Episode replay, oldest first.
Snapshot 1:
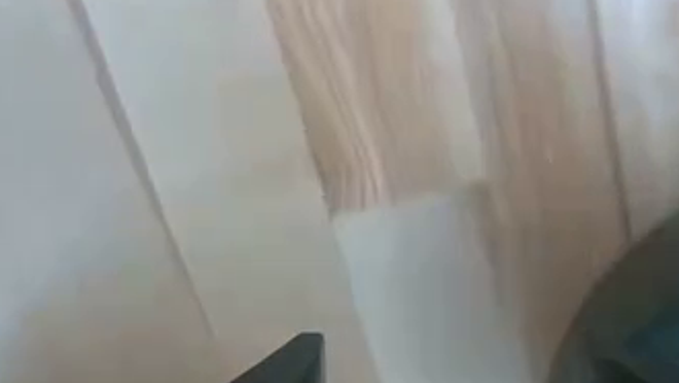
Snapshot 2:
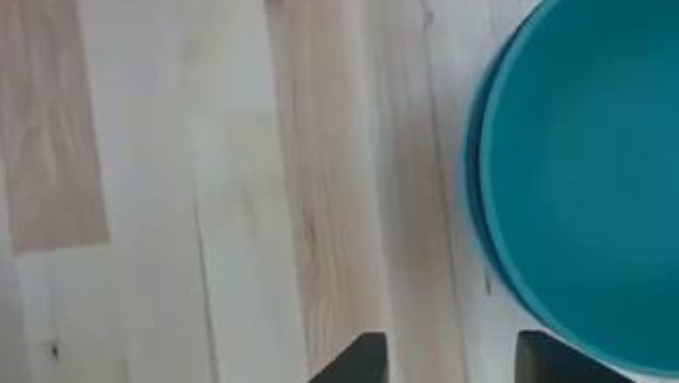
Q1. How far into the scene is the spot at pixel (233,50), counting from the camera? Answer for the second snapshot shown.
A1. About 33.2 centimeters from the camera.

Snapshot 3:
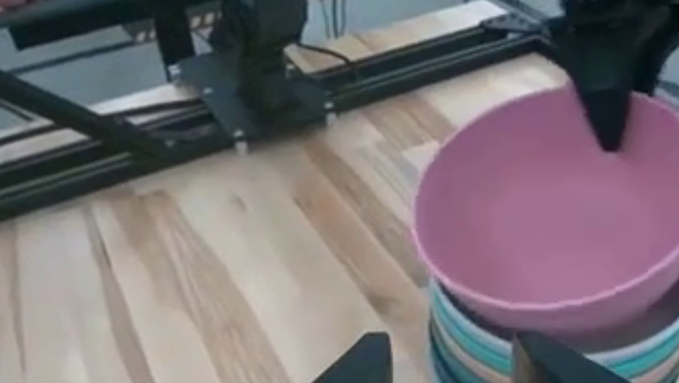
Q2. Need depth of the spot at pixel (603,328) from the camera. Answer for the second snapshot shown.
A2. Looks like 23.8 centimeters.

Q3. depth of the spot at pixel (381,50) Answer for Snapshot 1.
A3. That's 17.2 centimeters.

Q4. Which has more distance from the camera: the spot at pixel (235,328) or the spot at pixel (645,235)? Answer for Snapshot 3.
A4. My answer is the spot at pixel (235,328).

